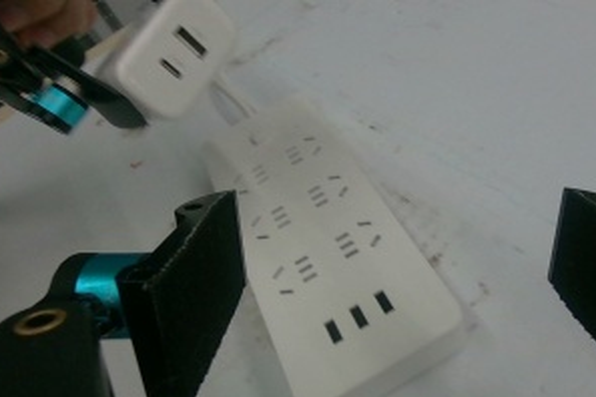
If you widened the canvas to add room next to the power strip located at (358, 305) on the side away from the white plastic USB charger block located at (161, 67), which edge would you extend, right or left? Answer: right
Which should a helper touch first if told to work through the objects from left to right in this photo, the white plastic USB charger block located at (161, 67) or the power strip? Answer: the white plastic USB charger block
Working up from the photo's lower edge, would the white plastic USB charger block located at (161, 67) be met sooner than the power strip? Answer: no
